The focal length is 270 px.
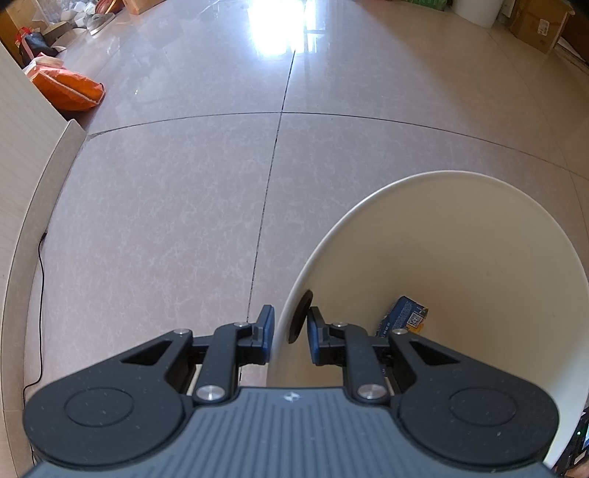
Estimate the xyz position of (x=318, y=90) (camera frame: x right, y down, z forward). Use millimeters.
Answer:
(61, -320, 507)

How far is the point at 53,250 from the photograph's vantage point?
467mm

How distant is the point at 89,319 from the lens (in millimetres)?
410

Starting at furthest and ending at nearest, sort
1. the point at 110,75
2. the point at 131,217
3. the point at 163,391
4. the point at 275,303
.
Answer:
the point at 110,75 > the point at 131,217 > the point at 275,303 > the point at 163,391

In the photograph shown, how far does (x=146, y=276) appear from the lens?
42.2cm

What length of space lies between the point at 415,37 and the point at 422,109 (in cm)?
34.8

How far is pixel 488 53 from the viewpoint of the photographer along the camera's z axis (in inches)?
21.37

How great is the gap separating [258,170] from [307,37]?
451 mm

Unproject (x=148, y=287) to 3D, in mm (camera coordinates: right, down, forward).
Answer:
(-221, 59, 416)

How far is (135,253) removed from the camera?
1.432 ft

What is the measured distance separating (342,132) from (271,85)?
20.0 centimetres

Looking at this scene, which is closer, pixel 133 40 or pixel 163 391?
pixel 163 391

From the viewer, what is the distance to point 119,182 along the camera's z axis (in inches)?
19.33

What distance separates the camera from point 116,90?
613 mm

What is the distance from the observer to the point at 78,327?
407 millimetres

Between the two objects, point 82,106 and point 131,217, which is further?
point 82,106

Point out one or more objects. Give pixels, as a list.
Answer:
- cream bin (479, 265)
- blue carton (405, 316)

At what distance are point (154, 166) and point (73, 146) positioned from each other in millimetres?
317
